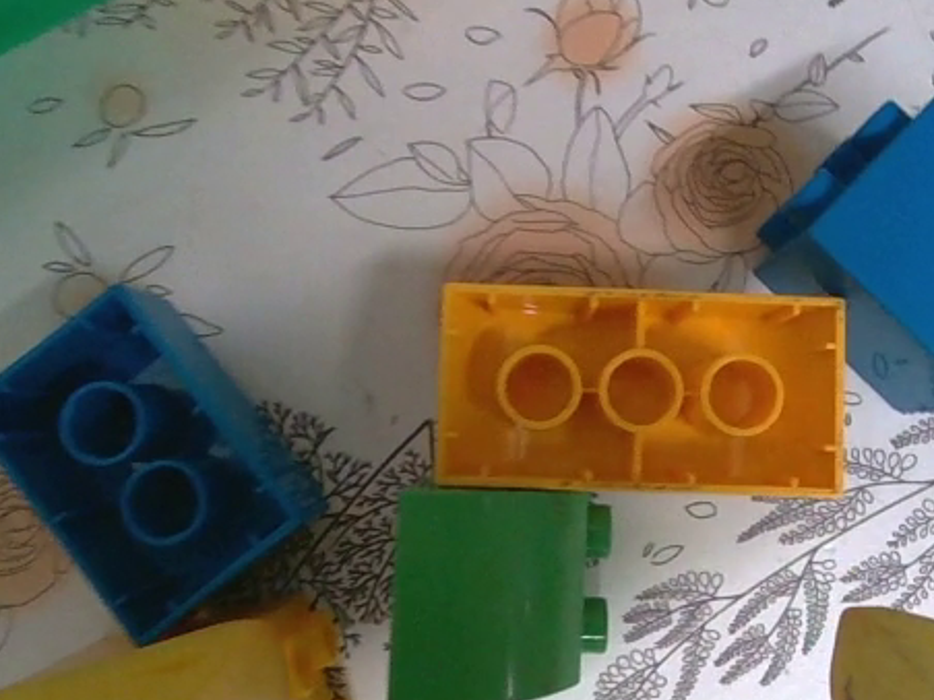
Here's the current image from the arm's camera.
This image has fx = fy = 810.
1. To set a block down between the green brick near (490, 595) and the orange brick near (641, 387) in the image, which side of the green brick near (490, 595) should it go on, right or left? Format: JSON
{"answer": "right"}
2. When a scanner sweeps this picture from top to bottom, does it reach the orange brick near (641, 387) earlier than the green brick near (490, 595)? Format: JSON
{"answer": "yes"}
3. Viewing this photo the right way up, on which side of the orange brick near (641, 387) does the green brick near (490, 595) appear: left or right? Format: JSON
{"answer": "left"}
